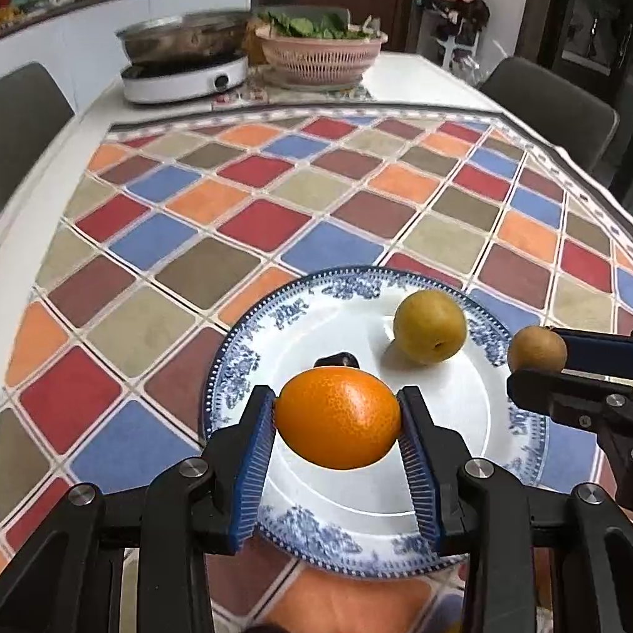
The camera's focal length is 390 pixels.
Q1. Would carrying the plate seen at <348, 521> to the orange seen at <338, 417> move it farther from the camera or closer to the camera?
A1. closer

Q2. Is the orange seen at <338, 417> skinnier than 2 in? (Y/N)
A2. Y

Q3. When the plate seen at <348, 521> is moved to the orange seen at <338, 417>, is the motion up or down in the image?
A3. up

